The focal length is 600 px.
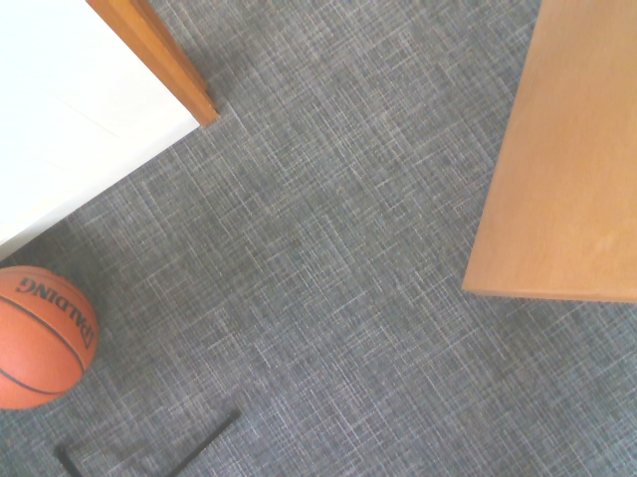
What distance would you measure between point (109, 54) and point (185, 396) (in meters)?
0.615

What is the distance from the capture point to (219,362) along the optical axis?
3.679 feet

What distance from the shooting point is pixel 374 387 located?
1.104m

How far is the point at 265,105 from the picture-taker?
3.837 feet

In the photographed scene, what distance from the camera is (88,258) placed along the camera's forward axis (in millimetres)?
1151

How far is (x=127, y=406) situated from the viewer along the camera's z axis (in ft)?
3.681

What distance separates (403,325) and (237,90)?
0.552 metres

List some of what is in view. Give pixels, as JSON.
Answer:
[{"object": "orange basketball", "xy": [45, 338]}]

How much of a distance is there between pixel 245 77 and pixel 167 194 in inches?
10.78

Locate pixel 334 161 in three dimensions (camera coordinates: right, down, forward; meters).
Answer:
(0.032, -0.150, 1.150)

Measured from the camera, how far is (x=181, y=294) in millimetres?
1137

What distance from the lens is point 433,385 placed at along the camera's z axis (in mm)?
1100

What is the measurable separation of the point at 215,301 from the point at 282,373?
183 mm

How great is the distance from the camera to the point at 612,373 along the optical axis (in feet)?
3.561

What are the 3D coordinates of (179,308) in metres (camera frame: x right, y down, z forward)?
(-0.260, 0.129, 1.135)
